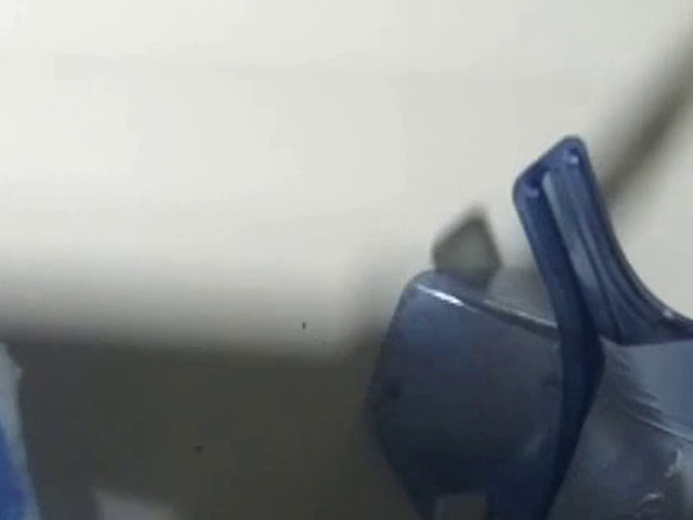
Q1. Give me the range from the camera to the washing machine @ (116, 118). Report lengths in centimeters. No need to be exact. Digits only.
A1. 23

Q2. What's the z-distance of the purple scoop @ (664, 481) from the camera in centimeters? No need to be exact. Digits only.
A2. 23

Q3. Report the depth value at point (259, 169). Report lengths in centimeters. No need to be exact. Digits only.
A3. 25

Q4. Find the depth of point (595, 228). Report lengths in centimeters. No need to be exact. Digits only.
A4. 20

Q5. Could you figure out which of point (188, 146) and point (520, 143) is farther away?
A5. point (520, 143)

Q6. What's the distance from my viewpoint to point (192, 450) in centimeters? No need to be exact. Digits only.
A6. 25

